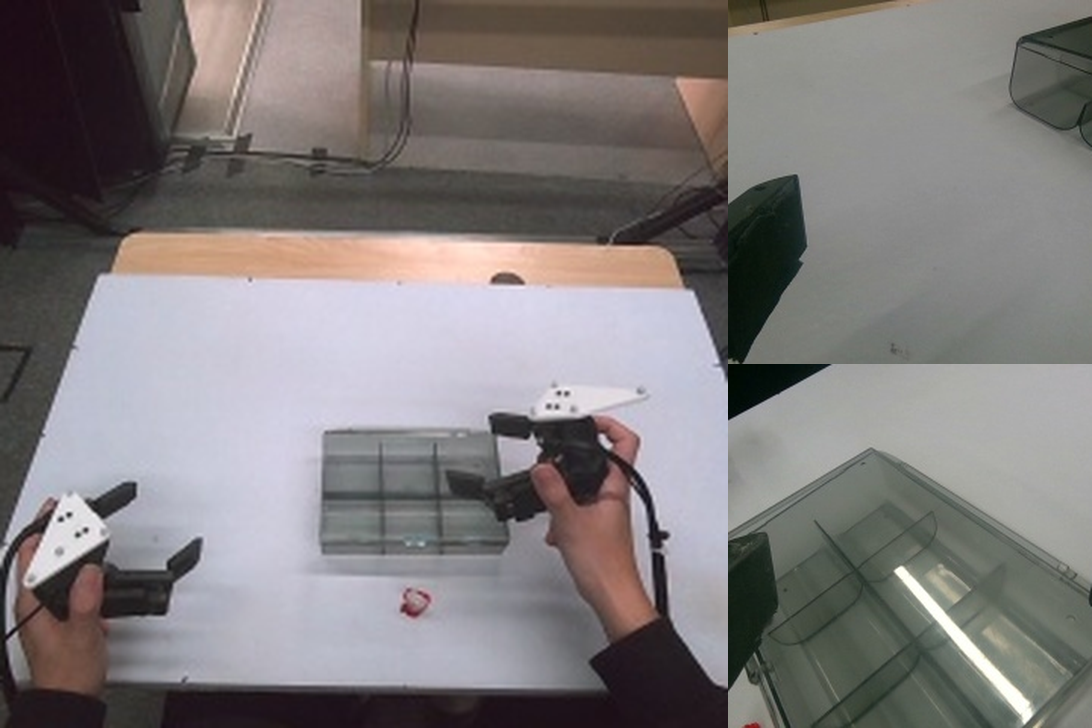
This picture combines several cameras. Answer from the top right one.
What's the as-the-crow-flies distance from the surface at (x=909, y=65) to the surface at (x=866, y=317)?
23.9 centimeters
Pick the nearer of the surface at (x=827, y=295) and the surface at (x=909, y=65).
The surface at (x=827, y=295)
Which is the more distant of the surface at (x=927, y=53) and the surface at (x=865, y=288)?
The surface at (x=927, y=53)
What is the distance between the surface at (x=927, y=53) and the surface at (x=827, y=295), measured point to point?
26.5 centimeters
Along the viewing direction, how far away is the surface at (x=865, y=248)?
15.4 centimeters
